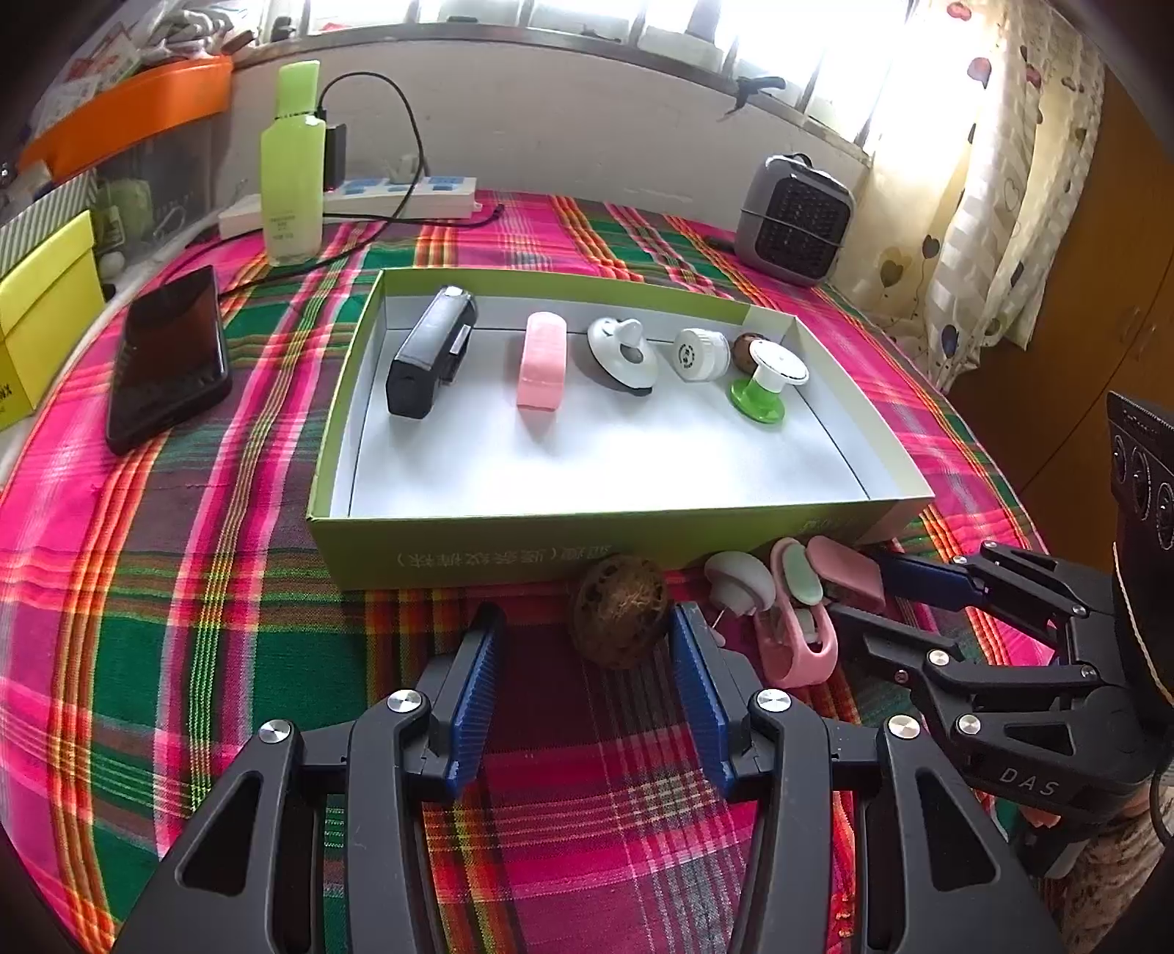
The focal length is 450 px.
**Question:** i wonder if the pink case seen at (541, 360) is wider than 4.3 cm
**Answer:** nope

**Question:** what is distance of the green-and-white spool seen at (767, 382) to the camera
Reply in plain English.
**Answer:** The range from the camera to the green-and-white spool seen at (767, 382) is 20.7 cm.

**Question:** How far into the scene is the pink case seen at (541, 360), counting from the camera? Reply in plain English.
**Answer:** The distance between the lens and the pink case seen at (541, 360) is 17.3 cm.

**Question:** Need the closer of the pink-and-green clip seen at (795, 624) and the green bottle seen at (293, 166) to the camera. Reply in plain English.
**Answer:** The nearer to the camera, of the pink-and-green clip seen at (795, 624) and the green bottle seen at (293, 166), is the pink-and-green clip.

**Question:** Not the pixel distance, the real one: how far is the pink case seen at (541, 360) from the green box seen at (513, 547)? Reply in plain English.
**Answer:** The real-world distance between the pink case seen at (541, 360) and the green box seen at (513, 547) is approximately 8.8 cm.

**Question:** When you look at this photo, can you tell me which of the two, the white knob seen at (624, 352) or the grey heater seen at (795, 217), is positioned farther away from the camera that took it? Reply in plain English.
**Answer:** From the camera's viewpoint, the farther of the white knob seen at (624, 352) and the grey heater seen at (795, 217) is the grey heater.

